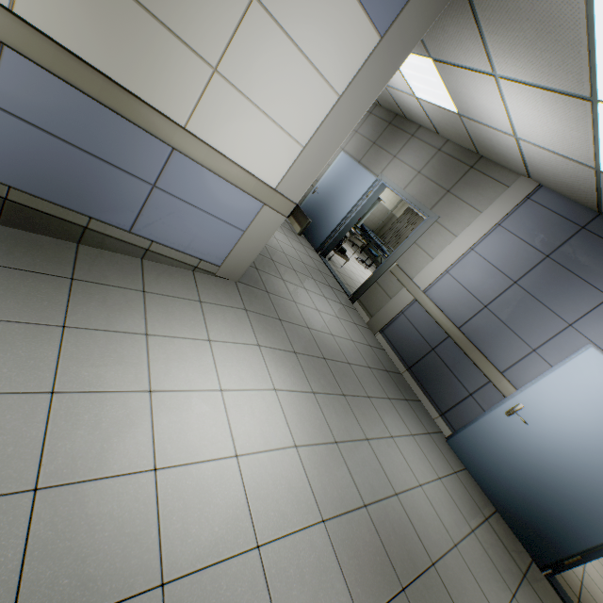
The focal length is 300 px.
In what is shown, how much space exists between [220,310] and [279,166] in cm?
149

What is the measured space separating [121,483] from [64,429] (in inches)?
16.3

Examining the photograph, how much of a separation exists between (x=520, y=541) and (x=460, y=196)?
4.77 meters

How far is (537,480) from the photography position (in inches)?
134

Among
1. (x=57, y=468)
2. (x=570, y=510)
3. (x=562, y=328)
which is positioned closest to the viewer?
(x=57, y=468)

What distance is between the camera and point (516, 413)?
3578 millimetres

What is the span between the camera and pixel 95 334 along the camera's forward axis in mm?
2066

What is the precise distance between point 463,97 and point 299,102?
104 inches

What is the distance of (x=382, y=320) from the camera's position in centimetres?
545

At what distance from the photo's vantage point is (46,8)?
1.70 meters

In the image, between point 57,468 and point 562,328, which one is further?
point 562,328

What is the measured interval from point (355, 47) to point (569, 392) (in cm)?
410

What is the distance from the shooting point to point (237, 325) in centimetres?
298

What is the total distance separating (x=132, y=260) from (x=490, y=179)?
5225mm

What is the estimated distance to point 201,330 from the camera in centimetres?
265

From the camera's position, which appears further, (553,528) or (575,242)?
(575,242)

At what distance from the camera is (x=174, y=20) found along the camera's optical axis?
1922 millimetres

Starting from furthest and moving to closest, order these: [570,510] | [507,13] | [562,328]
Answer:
[562,328]
[570,510]
[507,13]

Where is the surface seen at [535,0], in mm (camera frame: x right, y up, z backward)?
(1600, 2057, -2061)

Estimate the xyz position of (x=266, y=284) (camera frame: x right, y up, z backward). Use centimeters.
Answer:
(-48, 23, -406)

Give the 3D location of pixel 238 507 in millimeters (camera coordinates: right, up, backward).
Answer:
(-366, -1202, -1760)

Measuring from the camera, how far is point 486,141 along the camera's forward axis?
4.39 metres
